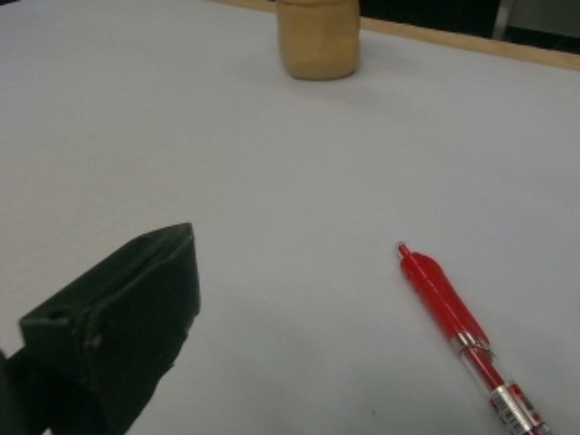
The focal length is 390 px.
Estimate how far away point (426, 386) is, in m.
0.149
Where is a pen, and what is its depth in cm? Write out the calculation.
Location: (459, 330)
Edge pixels: (456, 350), (483, 331)
Size in pixels = √((483 − 456)² + (350 − 331)²) = 33 px
Physical size ≈ 1.4 cm
Distance from the camera = focal length × physical size ÷ size in pixels = 390 × 1.4 ÷ 33 = 16.5 cm
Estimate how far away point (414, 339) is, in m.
0.164
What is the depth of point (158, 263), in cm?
7.0
